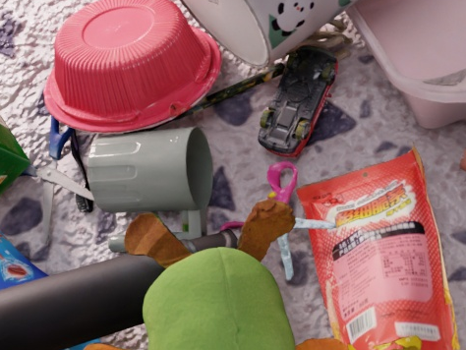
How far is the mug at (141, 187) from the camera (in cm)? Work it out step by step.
Opposite edges: (88, 182), (213, 182)
Real size across the line of sight ~ 12.4 cm
Size in the image = 213 - 88 = 125 px
Focal length ~ 900 px
Distance from the camera = focal length * real size / size in the image = 900 * 12.4 / 125 = 89.3 cm
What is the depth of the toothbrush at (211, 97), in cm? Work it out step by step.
Opposite edges: (152, 127), (285, 66)
Real size across the line of sight ~ 15.5 cm
Size in the image = sqrt((285 - 152)**2 + (127 - 66)**2) = 146 px
Distance from the camera = focal length * real size / size in the image = 900 * 15.5 / 146 = 95.5 cm
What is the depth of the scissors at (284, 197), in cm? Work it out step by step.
Opposite edges: (283, 160), (228, 228)
Real size across the line of sight ~ 8.4 cm
Size in the image = sqrt((283 - 228)**2 + (228 - 160)**2) = 87 px
Distance from the camera = focal length * real size / size in the image = 900 * 8.4 / 87 = 86.9 cm
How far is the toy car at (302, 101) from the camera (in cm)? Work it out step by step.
Opposite edges: (320, 47), (275, 154)
Real size across the line of sight ~ 11.7 cm
Size in the image = sqrt((320 - 275)**2 + (154 - 47)**2) = 116 px
Distance from the camera = focal length * real size / size in the image = 900 * 11.7 / 116 = 90.8 cm
